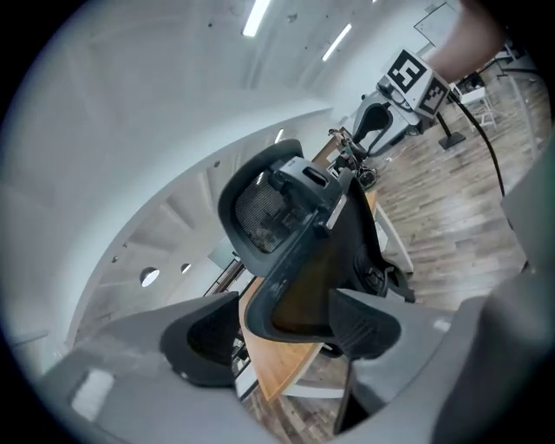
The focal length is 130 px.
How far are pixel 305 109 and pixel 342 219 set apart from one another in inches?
148.98

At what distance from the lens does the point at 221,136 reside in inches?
60.06

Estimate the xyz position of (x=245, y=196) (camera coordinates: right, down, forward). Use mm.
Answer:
(-64, -51, 235)

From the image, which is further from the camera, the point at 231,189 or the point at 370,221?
the point at 370,221

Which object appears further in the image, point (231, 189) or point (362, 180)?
point (362, 180)

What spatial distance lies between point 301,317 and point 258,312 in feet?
0.379

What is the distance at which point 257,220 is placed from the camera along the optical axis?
0.250m

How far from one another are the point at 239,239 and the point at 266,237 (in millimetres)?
52

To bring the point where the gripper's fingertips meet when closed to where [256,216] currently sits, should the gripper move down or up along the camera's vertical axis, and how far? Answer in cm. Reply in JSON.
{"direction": "up", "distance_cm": 6.8}

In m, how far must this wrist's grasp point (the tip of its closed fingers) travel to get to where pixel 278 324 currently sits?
0.157

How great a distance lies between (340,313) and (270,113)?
298.8 cm

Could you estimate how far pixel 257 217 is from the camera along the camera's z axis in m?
0.250

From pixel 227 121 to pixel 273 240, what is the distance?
2.244 meters

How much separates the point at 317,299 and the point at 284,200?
23.5cm

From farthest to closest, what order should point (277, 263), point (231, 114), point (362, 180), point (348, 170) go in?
point (362, 180) > point (231, 114) > point (348, 170) > point (277, 263)

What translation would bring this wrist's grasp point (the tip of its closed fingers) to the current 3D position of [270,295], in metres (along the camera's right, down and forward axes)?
(-0.023, 0.054, 0.072)

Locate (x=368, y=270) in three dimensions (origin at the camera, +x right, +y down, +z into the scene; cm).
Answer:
(32.8, 17.6, 42.0)

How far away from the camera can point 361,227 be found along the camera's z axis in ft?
1.359

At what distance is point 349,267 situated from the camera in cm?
36.6

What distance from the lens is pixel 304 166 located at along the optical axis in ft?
0.705

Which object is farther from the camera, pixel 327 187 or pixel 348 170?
pixel 348 170

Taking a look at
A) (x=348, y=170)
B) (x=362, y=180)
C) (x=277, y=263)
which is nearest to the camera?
(x=277, y=263)

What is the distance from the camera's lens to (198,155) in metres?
1.337

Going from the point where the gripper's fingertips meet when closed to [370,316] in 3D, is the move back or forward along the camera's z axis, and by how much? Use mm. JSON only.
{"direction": "back", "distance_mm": 51}

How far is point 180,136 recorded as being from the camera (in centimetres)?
126.9

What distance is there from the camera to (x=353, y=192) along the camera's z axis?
1.264ft

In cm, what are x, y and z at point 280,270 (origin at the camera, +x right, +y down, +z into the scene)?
(0.0, 7.1, 19.5)
